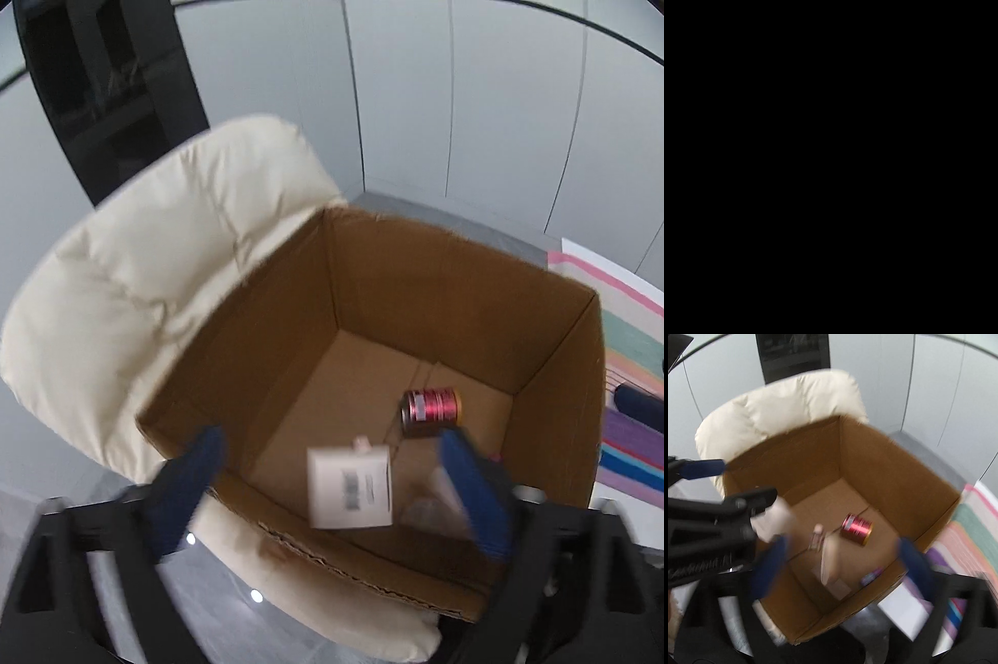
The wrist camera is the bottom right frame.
Depth-wise, the surface at (831,447) exceeds the surface at (749,452) by 4.7in.
Comparing how far the surface at (891,409) and the surface at (763,400) are from the camera, the farther is the surface at (891,409).
From the viewpoint of this photo, the surface at (753,469) is 11.4in away.
The depth of the surface at (975,491) is 14.2in.
The camera is separated from the surface at (880,492) by 13.5in.
